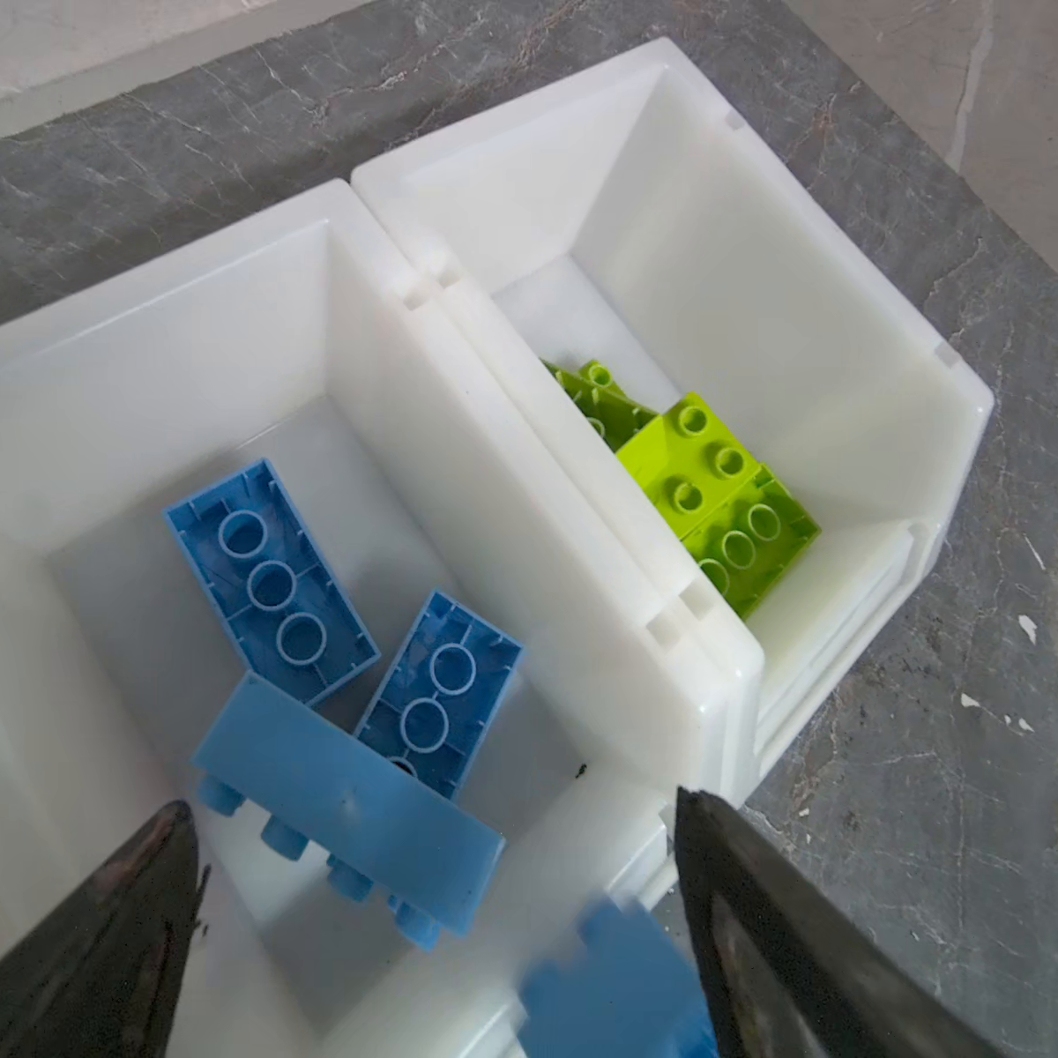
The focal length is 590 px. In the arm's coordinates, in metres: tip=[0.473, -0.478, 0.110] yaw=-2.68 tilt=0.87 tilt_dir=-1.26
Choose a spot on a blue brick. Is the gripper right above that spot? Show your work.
Blue brick: at (431, 711)
Spot straight below the gripper: (417, 825)
Error right in the image ≈ 0.008 m
Error up in the image ≈ 0.024 m
Image right, in the arm's axes = (cos(yaw), sin(yaw)) = (cos(-2.68), sin(-2.68)) = (-0.895, -0.445)
Image up, in the arm's axes = (-sin(yaw), cos(yaw)) = (0.445, -0.895)
Move = error right × image right + error up × image up = 0.008 × (-0.895, -0.445) + 0.024 × (0.445, -0.895) = (0.004, -0.025) m
Target = tip + move = (0.473, -0.478) + (0.004, -0.025) = (0.477, -0.503) m
Distance to move = √(0.004² + (-0.025)²) = 0.025 m
Lined up (within 0.02 m)? 0.025 ≥ 0.02, so no
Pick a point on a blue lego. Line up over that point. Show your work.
Blue lego: at (296, 629)
Spot straight below the gripper: (417, 825)
Error right in the image ≈ -0.029 m
Error up in the image ≈ 0.043 m
Image right, in the arm's axes = (cos(yaw), sin(yaw)) = (cos(-2.68), sin(-2.68)) = (-0.895, -0.445)
Image up, in the arm's axes = (-sin(yaw), cos(yaw)) = (0.445, -0.895)
Move = error right × image right + error up × image up = -0.029 × (-0.895, -0.445) + 0.043 × (0.445, -0.895) = (0.045, -0.026) m
Target = tip + move = (0.473, -0.478) + (0.045, -0.026) = (0.518, -0.504) m
Distance to move = √(0.045² + (-0.026)²) = 0.052 m
Lined up already (within 0.02 m)? 0.052 ≥ 0.02, so no
